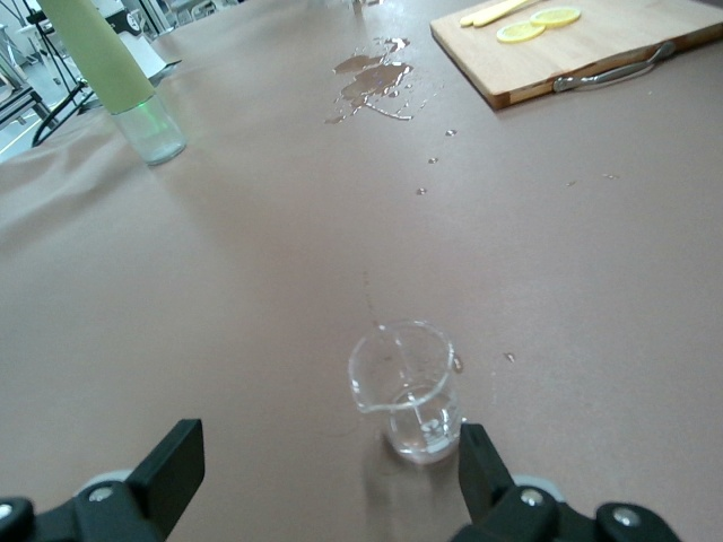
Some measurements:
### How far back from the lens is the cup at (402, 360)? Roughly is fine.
Around 27 centimetres.

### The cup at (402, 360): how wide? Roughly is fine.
My estimate is 6 centimetres.

